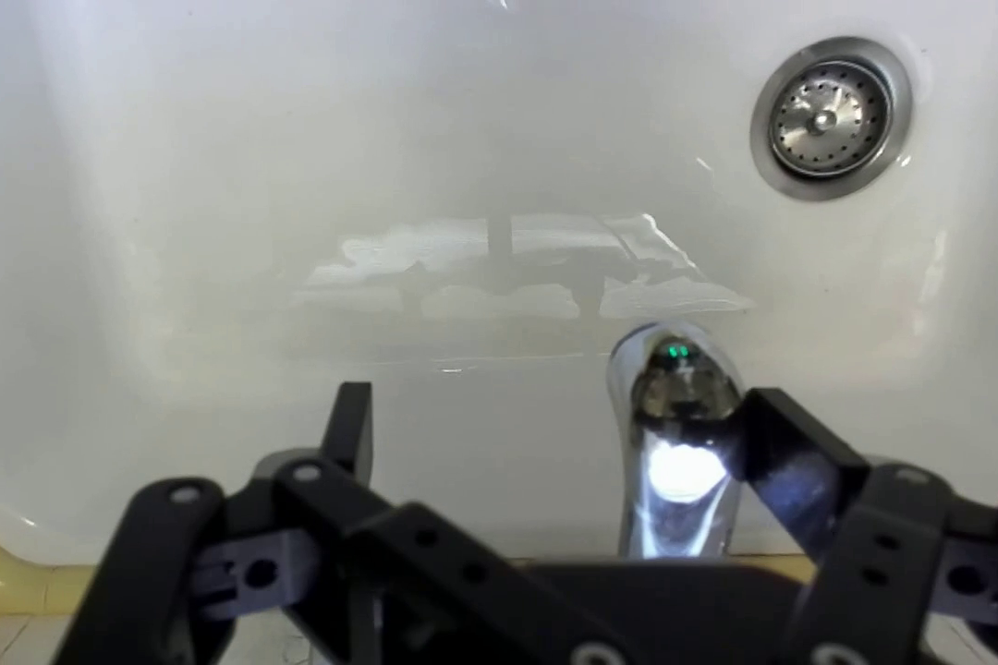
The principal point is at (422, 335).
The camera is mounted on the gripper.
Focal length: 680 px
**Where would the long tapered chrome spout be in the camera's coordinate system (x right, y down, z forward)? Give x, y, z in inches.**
(2.3, 0.5, 6.1)

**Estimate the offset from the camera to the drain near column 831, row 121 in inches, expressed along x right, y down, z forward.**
(11.6, -6.1, 19.3)

